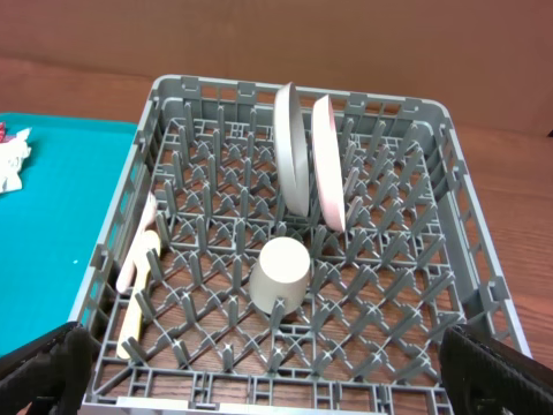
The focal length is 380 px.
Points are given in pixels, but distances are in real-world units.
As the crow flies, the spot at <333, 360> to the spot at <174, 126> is 46 centimetres.
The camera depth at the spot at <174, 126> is 66 centimetres.
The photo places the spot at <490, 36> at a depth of 63 centimetres.
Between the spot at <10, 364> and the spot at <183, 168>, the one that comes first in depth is the spot at <10, 364>.
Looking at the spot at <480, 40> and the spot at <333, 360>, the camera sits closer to the spot at <333, 360>.
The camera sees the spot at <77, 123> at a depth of 65 centimetres.
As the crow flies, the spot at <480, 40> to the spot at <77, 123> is 71 centimetres.
